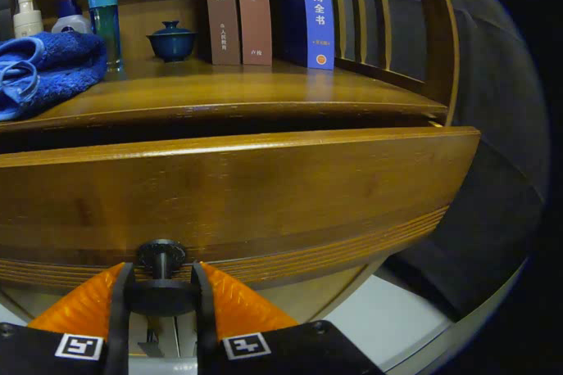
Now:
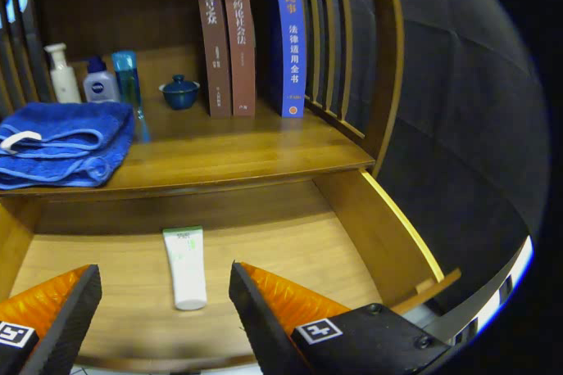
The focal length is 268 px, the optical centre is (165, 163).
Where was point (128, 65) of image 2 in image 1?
[106, 2]
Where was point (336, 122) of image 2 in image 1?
[379, 72]
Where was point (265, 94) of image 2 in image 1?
[283, 51]
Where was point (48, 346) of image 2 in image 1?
on the gripper
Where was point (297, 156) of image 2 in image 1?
[350, 93]
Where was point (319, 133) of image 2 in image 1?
[357, 79]
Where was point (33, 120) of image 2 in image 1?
out of view
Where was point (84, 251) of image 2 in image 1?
hidden
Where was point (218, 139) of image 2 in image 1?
[226, 77]
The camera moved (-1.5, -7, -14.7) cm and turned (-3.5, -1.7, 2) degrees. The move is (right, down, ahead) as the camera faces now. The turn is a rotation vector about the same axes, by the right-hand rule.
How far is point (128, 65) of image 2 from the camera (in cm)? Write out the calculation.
Same point in image 1: (106, 2)
Lens distortion: too large to triangulate
Depth ≈ 41.8 cm
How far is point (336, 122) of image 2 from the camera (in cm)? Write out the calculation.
Same point in image 1: (379, 72)
Lens distortion: too large to triangulate
Depth ≈ 35.6 cm
